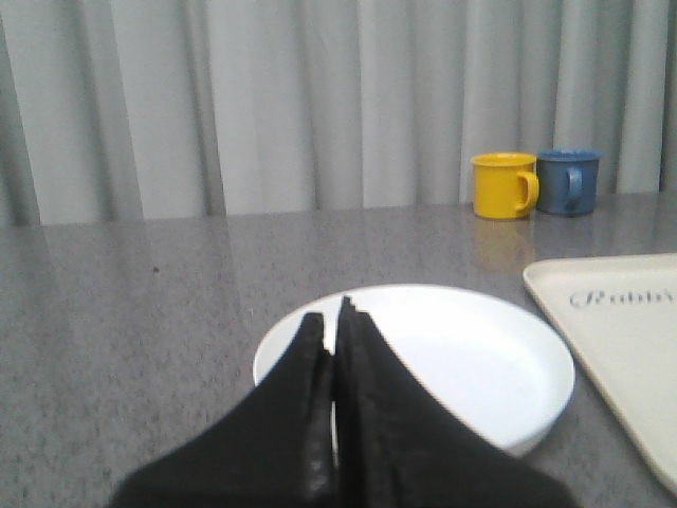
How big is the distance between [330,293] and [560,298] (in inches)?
7.34

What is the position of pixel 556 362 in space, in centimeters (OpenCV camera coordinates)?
(12.5, 7.6, 30.1)

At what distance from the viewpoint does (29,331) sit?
1.387ft

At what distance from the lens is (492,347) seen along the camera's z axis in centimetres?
34.4

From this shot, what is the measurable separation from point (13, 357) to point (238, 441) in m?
0.395

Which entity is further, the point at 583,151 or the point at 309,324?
the point at 583,151

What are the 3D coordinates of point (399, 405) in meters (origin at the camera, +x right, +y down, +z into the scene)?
(0.009, 0.025, 0.076)

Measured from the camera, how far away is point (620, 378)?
296 millimetres

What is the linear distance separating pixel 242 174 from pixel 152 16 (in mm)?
229

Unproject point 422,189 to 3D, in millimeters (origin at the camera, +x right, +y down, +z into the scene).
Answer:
(120, -58, 745)

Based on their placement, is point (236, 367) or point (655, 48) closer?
point (236, 367)

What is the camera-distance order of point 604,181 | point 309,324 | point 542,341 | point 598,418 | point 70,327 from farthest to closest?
point 604,181 → point 70,327 → point 542,341 → point 598,418 → point 309,324

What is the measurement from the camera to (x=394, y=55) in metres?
0.680

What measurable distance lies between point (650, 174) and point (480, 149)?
230 mm

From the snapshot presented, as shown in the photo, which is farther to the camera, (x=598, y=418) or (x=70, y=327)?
(x=70, y=327)

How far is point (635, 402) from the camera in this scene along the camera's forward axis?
0.272 meters

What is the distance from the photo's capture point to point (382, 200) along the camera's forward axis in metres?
0.735

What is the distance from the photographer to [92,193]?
73.9cm

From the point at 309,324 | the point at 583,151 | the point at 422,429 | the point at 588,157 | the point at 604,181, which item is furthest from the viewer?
the point at 604,181

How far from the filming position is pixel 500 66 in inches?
26.96

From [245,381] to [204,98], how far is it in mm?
492

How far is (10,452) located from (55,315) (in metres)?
0.191

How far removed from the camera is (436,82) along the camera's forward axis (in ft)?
2.304
